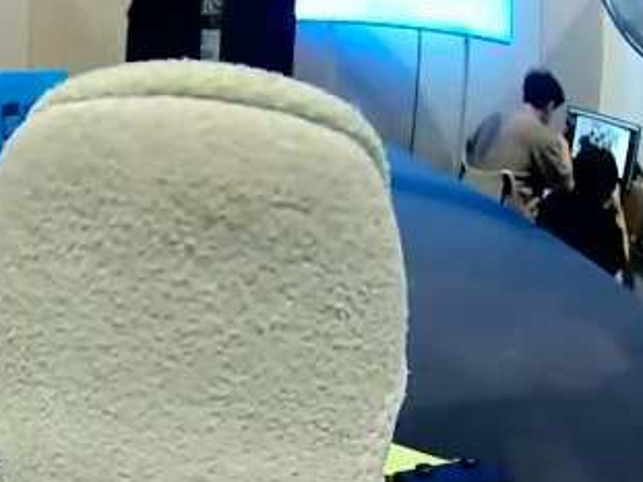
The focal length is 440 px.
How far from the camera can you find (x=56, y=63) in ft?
7.03

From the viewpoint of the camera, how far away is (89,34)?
2100 millimetres

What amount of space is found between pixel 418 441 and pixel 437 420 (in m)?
0.02

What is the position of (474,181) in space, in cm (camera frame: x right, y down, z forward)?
(73.8, -28.3, 198.3)

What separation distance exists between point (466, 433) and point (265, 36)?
0.543 feet

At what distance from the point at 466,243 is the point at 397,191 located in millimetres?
164

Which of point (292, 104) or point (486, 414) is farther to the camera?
point (486, 414)

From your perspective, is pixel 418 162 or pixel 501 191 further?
pixel 501 191

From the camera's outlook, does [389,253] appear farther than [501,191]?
No

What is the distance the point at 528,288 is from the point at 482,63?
6.648ft

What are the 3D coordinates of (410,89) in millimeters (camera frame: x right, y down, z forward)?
(496, -772, 2169)

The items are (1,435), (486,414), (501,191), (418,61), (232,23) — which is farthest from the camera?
(418,61)

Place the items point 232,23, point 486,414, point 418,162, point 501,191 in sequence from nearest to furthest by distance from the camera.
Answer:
point 232,23 → point 486,414 → point 418,162 → point 501,191

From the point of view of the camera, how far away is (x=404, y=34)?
6.774 feet

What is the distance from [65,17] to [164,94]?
2811 mm

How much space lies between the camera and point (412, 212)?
0.47 m

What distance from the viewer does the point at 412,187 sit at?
22.90 inches

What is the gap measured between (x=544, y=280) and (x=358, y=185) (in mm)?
354

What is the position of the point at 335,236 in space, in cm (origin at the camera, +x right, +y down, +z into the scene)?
(0.2, 0.0, 4.9)

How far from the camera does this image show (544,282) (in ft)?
1.12

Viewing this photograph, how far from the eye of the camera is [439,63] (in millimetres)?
2062

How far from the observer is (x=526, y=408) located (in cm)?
18.8

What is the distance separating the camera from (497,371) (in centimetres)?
21.4
